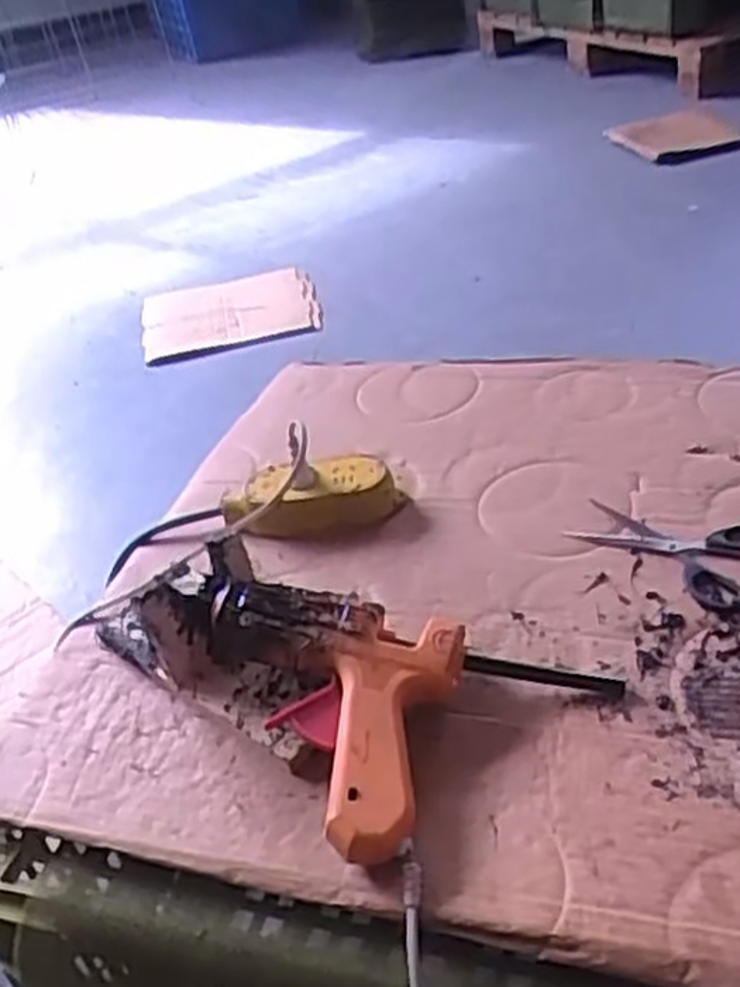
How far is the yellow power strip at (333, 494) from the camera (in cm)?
76.7
